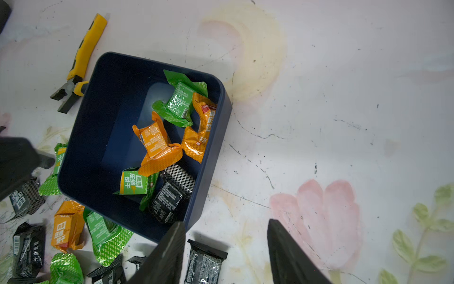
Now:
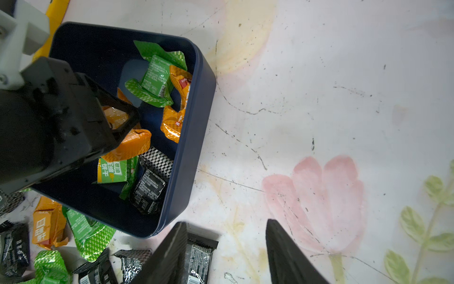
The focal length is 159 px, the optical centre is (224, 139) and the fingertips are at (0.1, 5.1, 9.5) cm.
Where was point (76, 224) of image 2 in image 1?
[95, 228]
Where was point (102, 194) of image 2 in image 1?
[123, 202]
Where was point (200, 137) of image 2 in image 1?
[216, 155]
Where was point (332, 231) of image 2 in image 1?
[332, 248]
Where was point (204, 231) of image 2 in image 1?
[214, 242]
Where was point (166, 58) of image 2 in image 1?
[190, 86]
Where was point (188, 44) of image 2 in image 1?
[212, 78]
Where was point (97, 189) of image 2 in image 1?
[117, 198]
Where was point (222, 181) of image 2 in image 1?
[233, 196]
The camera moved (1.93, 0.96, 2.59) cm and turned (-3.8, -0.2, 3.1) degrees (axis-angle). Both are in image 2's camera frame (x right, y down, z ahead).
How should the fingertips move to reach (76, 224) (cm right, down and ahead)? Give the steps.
Same point in image 1: (95, 228)
Lens distortion: small
Corrected for the turn = (95, 228) rotated by (3.8, 0.2, -3.1) degrees = (105, 221)
Parallax in x = 105 - 76 = 29 px
Pixels from centre = 105 - 224 = -119 px
Depth = (focal length * move right - pixels from centre * move ahead) / parallax = (159 * 1.93 - (-119) * 2.59) / 29 = (306.87 - (-308.21)) / 29 = 615.08 / 29 = 21.2 cm
Right of the camera: about -19.8 cm
Down from the camera: about 10.5 cm
From the fingertips = (right, down, depth) - fingertips = (-19.8, 10.5, 21.2) - (0.1, 5.1, 9.5) = (-19.9, 5.4, 11.7) cm
Would closing now pinch that exact spot? no
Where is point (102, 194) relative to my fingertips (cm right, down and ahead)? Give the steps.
Same point in image 1: (123, 202)
Lens distortion: small
Corrected for the turn = (123, 202) rotated by (3.8, 0.2, -3.1) degrees = (129, 195)
Parallax in x = 129 - 102 = 27 px
Pixels from centre = 129 - 224 = -95 px
Depth = (focal length * move right - pixels from centre * move ahead) / parallax = (159 * 1.93 - (-95) * 2.59) / 27 = (306.87 - (-246.05)) / 27 = 552.92 / 27 = 20.5 cm
Right of the camera: about -15.7 cm
Down from the camera: about 6.6 cm
From the fingertips = (right, down, depth) - fingertips = (-15.7, 6.6, 20.5) - (0.1, 5.1, 9.5) = (-15.8, 1.5, 11.0) cm
Would closing now pinch that exact spot? no
